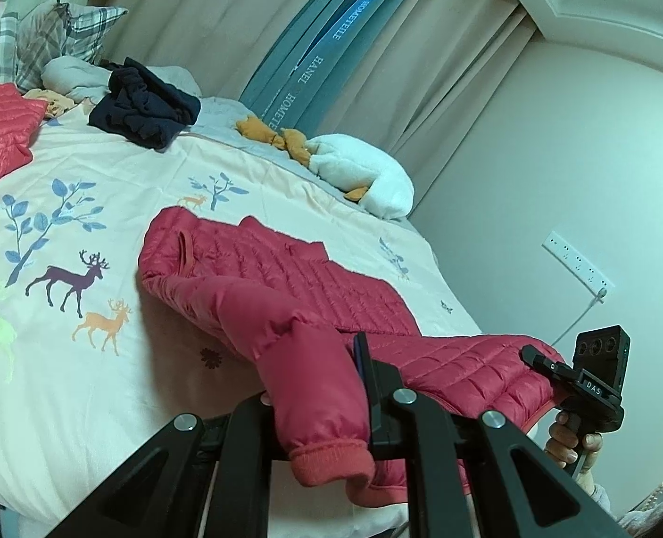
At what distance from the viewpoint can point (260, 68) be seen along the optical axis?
1.20m

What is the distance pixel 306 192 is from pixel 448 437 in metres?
0.88

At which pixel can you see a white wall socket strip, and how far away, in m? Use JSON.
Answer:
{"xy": [578, 263], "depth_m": 0.915}

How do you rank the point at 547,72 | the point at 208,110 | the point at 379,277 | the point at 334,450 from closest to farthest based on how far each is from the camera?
the point at 334,450 → the point at 379,277 → the point at 208,110 → the point at 547,72

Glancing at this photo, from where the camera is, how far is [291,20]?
3.440 feet

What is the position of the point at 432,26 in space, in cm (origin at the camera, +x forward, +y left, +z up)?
(118.5, -58.4, 143.1)

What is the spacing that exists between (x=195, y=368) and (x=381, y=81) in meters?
1.64

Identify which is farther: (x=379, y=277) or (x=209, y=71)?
(x=209, y=71)

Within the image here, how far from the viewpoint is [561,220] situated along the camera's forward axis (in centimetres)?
102.3

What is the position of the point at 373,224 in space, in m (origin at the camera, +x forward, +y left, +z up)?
(1.038, -0.152, 0.163)

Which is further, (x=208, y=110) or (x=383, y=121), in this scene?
(x=383, y=121)

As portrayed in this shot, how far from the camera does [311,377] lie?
7.8 cm

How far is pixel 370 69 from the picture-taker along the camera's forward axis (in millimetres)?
1295

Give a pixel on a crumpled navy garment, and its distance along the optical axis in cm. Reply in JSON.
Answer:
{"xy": [149, 102], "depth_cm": 55.4}

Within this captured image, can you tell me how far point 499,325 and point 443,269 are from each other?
1.638 ft

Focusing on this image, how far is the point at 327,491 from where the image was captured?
232 millimetres

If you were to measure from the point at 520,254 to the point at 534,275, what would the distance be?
0.14 metres

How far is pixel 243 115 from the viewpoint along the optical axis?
1.17 m

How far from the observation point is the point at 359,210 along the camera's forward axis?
101.3cm

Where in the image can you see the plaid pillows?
[60, 32]
